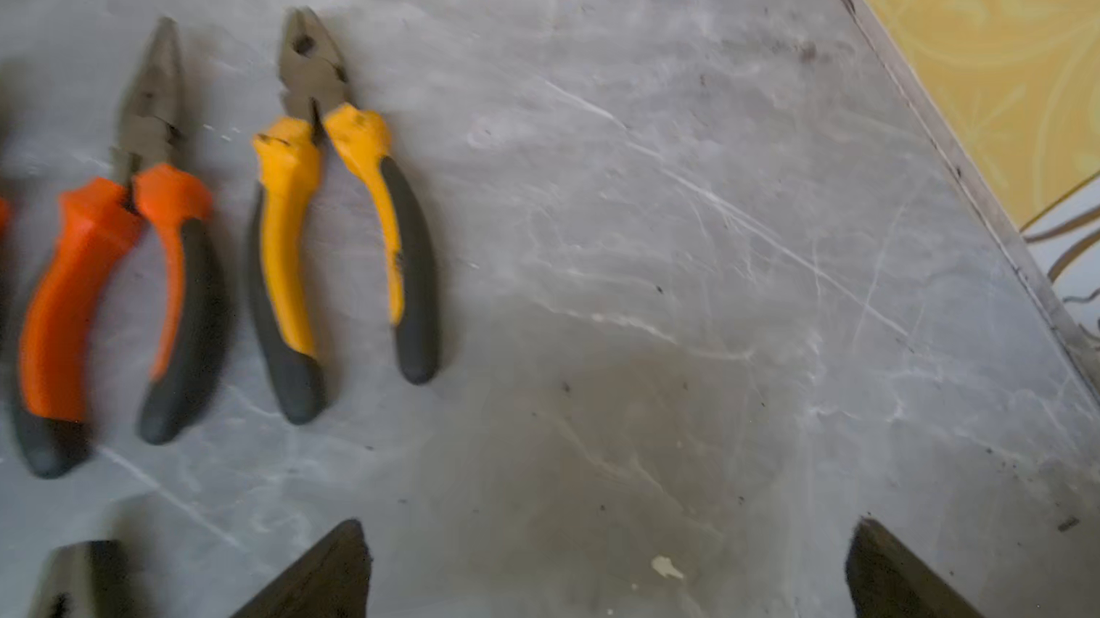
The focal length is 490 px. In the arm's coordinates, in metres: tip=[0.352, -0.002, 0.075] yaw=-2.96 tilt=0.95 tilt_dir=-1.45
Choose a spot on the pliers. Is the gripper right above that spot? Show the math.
Pliers: at (312, 76)
Spot straight below the gripper: (581, 548)
Gap right in the picture ≈ -0.115 m
Gap up in the picture ≈ 0.157 m
Picture right, in the arm's axes = (cos(yaw), sin(yaw)) = (cos(-2.96), sin(-2.96)) = (-0.984, -0.181)
Picture up, in the arm's axes = (-sin(yaw), cos(yaw)) = (0.181, -0.984)
Move = gap right × picture right + gap up × picture up = -0.115 × (-0.984, -0.181) + 0.157 × (0.181, -0.984) = (0.142, -0.134) m
Target = tip + move = (0.352, -0.002) + (0.142, -0.134) = (0.494, -0.136) m
Distance to move = √(0.142² + (-0.134)²) = 0.195 m
Lined up (within 0.02 m)? 0.195 ≥ 0.02, so no
